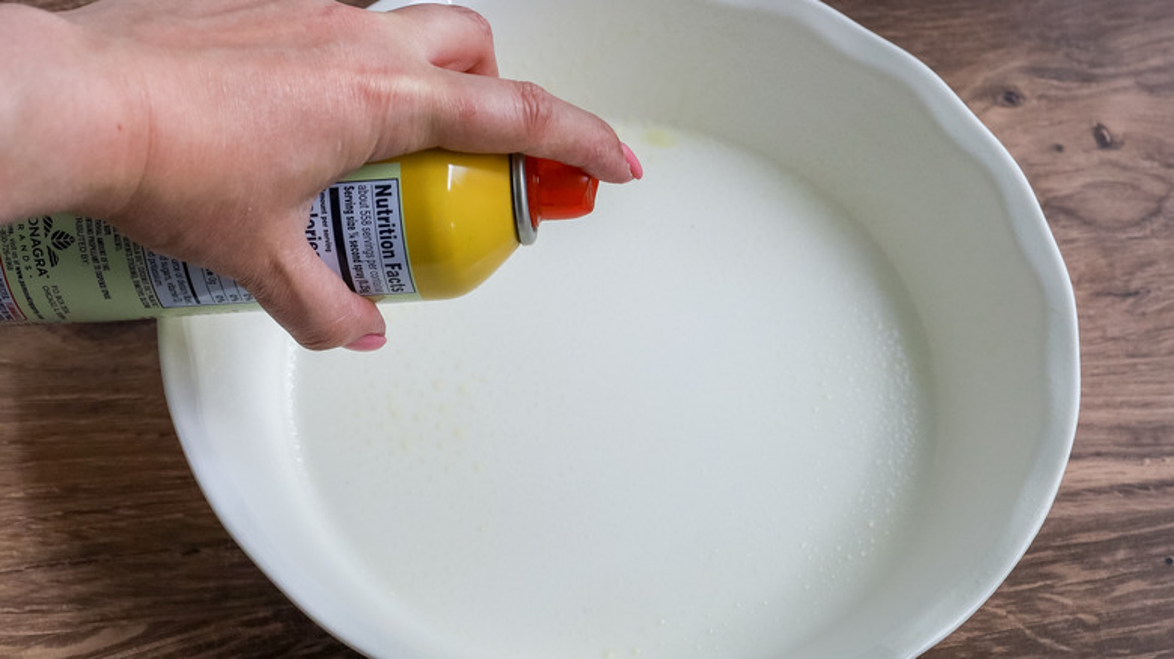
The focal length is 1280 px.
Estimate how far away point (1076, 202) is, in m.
0.59
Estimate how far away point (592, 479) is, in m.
0.56
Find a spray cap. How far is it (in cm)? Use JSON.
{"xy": [548, 193], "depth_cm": 45.4}
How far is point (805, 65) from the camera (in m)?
0.57
